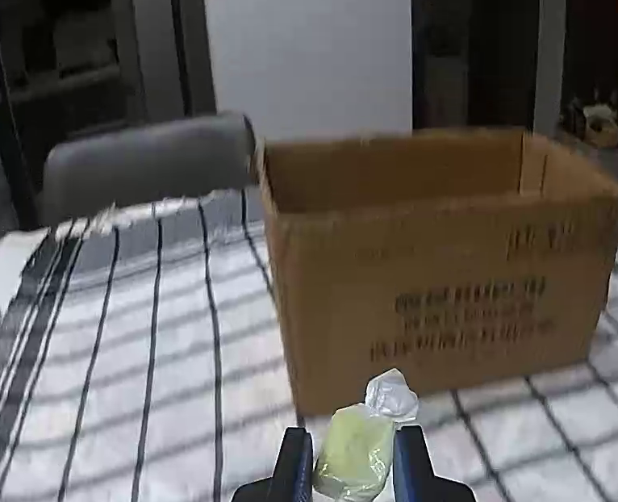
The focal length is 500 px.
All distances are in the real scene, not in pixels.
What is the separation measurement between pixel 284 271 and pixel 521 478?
193 mm

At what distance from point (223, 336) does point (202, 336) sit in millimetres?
20

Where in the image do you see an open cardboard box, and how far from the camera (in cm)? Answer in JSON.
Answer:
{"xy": [442, 267], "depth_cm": 28.0}

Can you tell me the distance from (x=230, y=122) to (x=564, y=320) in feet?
1.98

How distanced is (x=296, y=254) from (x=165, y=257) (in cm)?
34.7

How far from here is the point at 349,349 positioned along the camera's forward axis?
0.30 metres

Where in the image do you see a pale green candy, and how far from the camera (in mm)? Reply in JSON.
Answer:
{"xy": [352, 462], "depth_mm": 112}

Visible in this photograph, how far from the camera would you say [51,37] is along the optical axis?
3.09m

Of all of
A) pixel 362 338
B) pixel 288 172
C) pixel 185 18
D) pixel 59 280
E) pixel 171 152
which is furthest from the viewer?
pixel 185 18

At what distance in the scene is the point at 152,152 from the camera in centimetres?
75.8

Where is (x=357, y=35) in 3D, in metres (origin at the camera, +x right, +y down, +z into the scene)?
(0.131, -0.638, 1.366)

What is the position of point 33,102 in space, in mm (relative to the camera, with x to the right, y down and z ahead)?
(-1914, -1083, 2971)

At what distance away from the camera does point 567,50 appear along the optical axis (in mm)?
2173

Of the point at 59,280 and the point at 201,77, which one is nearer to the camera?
the point at 59,280

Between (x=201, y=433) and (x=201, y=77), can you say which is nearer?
(x=201, y=433)

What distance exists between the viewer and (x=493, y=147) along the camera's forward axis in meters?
0.40

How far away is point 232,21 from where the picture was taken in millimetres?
1299

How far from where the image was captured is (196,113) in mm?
1413

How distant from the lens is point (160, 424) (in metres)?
0.34
